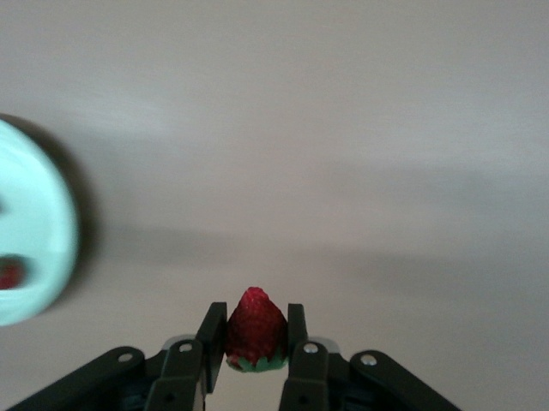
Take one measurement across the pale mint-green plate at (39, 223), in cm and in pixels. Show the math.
Actual span ≈ 15.0 cm
Opposite edges: (39, 147), (39, 312)
Span in pixels = 312 − 147 = 165 px
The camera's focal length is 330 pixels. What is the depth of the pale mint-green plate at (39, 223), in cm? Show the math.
Depth = focal length × actual span / span in pixels = 330 × 15.0 / 165 = 30.0 cm
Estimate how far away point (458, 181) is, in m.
0.286
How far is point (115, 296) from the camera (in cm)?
31.9
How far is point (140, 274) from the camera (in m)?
0.314
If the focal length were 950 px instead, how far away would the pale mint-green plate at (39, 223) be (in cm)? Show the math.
Depth = focal length × actual span / span in pixels = 950 × 15.0 / 165 = 86.4 cm
